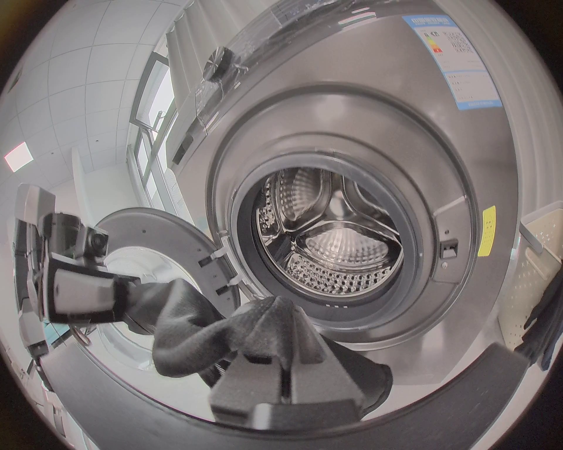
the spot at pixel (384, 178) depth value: 12.7 centimetres
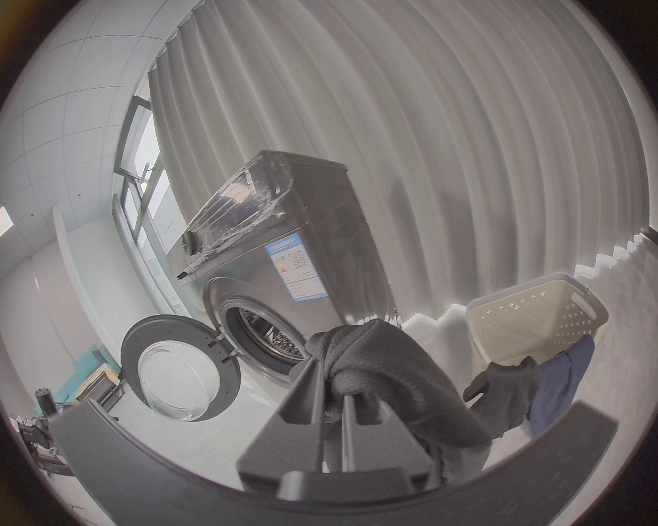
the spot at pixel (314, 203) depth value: 29.0 centimetres
